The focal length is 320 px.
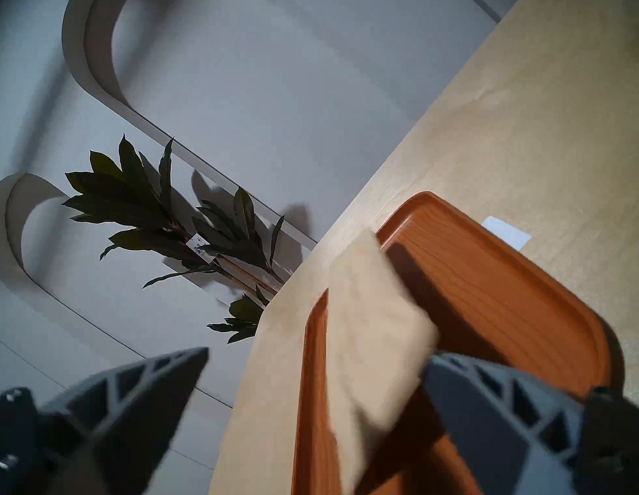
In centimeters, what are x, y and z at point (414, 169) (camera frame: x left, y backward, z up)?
(-10.9, -36.0, 9.0)

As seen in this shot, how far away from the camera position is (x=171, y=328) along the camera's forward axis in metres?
1.80

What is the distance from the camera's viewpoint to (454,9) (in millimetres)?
1175

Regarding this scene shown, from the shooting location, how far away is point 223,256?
1.32 m

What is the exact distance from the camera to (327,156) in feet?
5.02

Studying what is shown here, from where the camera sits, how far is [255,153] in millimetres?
1529

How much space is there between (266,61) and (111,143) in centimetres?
78.9

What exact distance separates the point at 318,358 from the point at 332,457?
96mm

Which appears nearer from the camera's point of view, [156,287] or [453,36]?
[453,36]

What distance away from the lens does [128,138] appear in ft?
4.29

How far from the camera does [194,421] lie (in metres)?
1.80

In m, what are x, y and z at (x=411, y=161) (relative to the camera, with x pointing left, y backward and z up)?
(-0.113, -0.385, 0.106)

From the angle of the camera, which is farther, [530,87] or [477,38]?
[477,38]

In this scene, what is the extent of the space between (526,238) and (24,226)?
2.33 metres

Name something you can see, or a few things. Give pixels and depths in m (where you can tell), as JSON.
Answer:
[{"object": "envelope", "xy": [374, 339], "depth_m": 0.163}, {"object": "small white label", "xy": [507, 230]}, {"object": "tray", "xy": [515, 302], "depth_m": 0.132}]

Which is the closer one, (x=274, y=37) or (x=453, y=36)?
(x=453, y=36)

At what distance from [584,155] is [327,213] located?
1483 mm

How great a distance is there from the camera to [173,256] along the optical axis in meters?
1.23
